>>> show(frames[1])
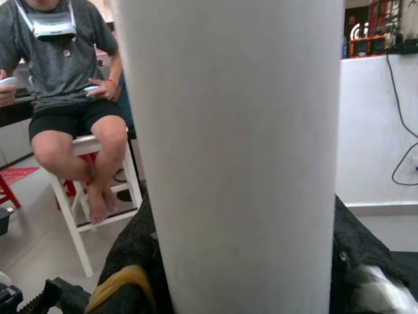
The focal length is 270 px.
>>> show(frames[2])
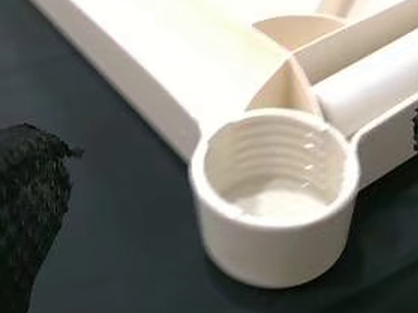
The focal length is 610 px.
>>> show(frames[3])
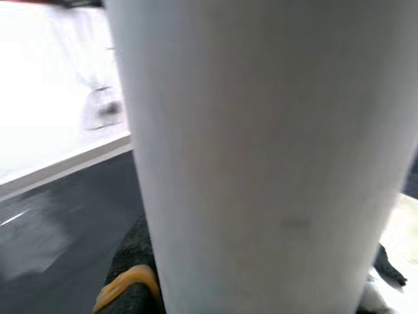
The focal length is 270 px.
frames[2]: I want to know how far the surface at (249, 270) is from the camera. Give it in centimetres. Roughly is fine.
around 22 centimetres
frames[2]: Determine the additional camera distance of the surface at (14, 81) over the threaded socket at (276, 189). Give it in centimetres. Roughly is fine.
around 9 centimetres
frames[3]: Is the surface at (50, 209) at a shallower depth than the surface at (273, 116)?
no
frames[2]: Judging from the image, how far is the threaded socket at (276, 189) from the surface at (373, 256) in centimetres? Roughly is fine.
around 4 centimetres
